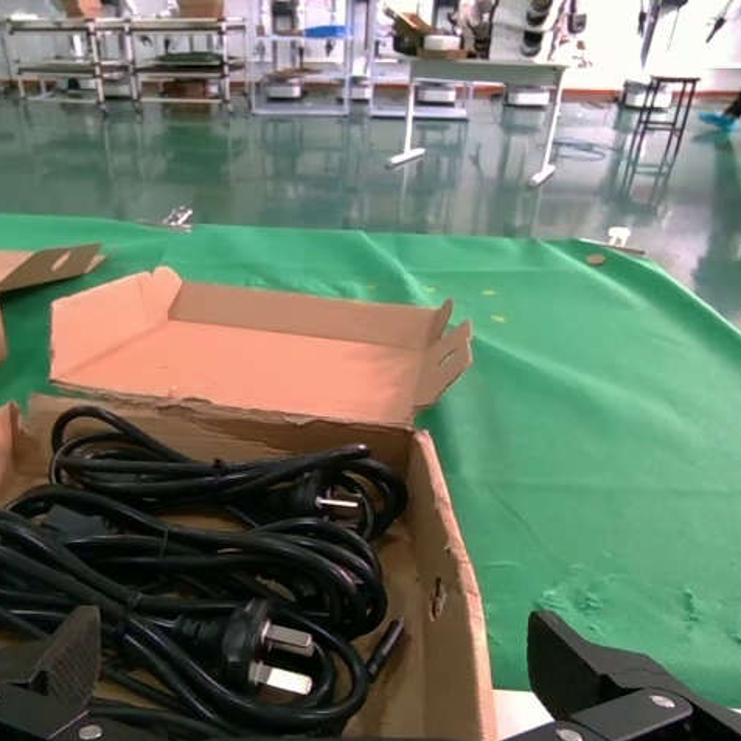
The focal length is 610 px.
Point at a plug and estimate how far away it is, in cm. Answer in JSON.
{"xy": [241, 637], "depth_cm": 23.1}
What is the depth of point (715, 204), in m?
3.04
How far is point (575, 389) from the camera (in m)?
0.43
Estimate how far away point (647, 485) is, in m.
0.35
